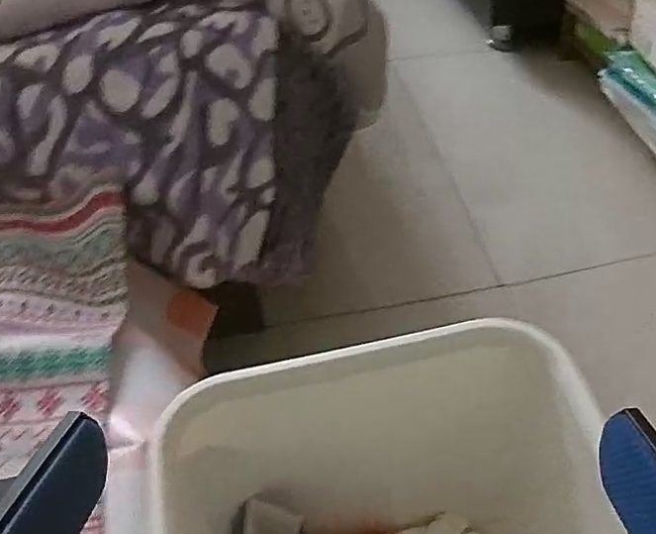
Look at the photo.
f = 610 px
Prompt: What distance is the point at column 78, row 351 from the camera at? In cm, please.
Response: ~33 centimetres.

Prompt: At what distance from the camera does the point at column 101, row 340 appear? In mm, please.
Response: ~335 millimetres.

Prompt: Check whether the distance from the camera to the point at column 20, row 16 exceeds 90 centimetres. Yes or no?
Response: No.

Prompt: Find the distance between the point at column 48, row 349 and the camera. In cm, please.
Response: ~33 centimetres.

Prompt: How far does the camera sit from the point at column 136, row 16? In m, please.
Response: ~0.46 metres.

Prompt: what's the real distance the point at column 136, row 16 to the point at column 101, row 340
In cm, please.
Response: ~28 centimetres.

